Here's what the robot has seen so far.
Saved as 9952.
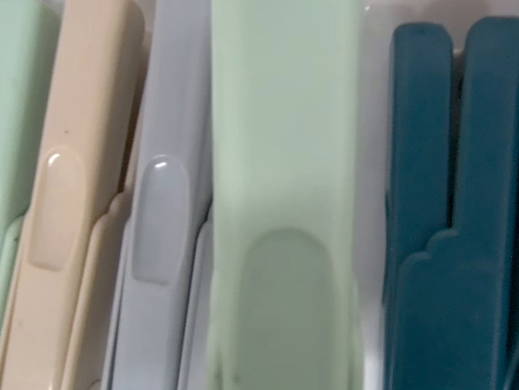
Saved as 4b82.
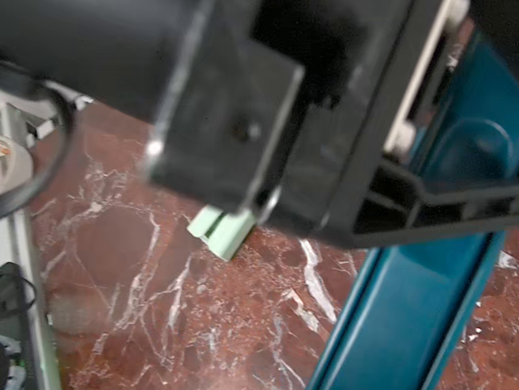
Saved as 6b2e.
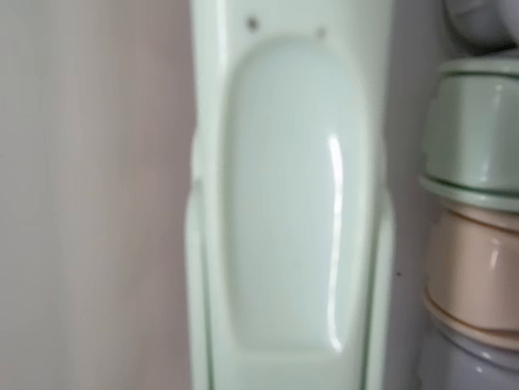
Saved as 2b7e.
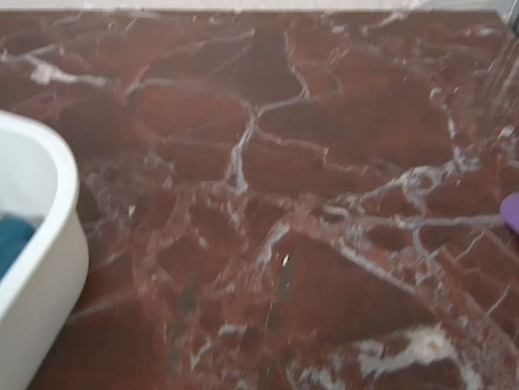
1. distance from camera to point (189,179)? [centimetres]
27.9 centimeters.
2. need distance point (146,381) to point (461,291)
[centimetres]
17.4 centimeters.
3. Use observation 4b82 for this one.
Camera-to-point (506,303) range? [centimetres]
25.4 centimeters.
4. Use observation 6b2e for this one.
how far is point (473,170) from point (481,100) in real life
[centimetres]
1.3 centimeters.
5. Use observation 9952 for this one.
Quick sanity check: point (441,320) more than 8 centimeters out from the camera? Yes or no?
Yes.
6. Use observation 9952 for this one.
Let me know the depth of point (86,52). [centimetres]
12.7 centimeters.
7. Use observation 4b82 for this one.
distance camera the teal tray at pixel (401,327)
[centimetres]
9.4 centimeters.
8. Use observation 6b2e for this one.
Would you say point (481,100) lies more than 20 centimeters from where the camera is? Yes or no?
No.
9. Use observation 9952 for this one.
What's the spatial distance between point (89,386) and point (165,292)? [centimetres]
4.0 centimeters.
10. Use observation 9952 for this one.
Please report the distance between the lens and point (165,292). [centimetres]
12.4 centimeters.
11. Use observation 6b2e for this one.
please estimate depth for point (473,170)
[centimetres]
8.0 centimeters.
